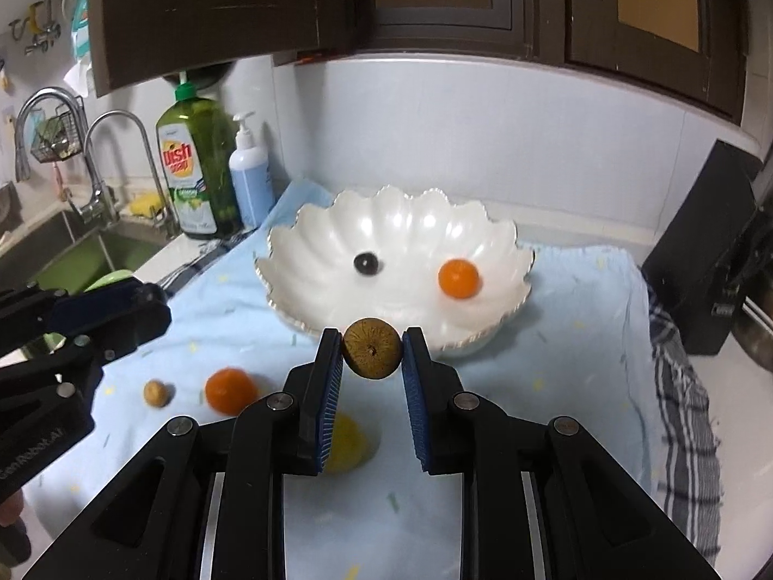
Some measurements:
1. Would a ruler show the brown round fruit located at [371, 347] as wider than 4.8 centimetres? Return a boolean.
False
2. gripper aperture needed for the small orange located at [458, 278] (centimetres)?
4.9
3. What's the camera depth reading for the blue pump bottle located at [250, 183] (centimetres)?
46.0
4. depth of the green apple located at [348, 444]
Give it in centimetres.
19.4
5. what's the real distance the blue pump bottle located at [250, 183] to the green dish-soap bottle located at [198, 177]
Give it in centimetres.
8.0
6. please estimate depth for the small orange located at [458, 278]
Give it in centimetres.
34.0
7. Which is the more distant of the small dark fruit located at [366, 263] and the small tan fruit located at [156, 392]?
small dark fruit
